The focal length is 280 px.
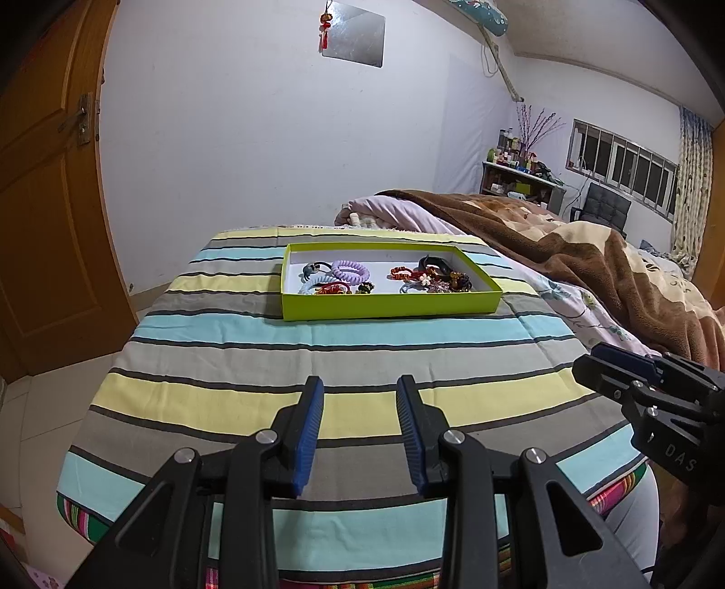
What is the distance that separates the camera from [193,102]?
2.576 feet

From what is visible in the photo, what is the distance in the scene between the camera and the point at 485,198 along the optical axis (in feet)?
3.515

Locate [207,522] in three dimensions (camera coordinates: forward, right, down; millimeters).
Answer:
(53, -42, 59)

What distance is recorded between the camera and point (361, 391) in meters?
0.232

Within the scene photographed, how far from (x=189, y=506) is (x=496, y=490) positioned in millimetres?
85

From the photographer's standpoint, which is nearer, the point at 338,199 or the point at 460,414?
the point at 460,414

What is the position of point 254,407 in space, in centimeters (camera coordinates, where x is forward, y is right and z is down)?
(20.6, -8.4, 7.8)

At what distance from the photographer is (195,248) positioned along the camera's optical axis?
1167mm

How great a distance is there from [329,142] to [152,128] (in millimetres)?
901

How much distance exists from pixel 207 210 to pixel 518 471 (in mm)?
1396

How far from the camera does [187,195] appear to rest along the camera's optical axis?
101.7cm

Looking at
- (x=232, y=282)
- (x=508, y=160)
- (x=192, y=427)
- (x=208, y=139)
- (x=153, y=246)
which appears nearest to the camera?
(x=192, y=427)

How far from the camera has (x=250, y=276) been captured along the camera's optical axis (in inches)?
14.78

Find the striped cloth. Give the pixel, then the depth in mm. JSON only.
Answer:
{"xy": [317, 345], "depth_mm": 274}

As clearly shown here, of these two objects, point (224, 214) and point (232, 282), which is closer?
point (232, 282)

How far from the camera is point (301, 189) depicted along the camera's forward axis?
52.94 inches

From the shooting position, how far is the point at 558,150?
1771 millimetres

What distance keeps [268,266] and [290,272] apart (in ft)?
0.139

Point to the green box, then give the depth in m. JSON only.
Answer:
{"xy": [390, 306], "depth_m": 0.310}
